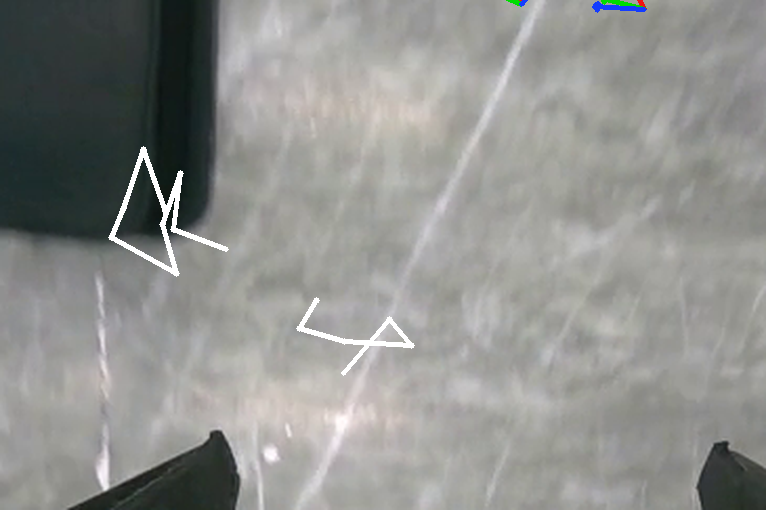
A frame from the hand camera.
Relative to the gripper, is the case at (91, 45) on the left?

yes

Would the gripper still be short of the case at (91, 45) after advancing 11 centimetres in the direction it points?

yes

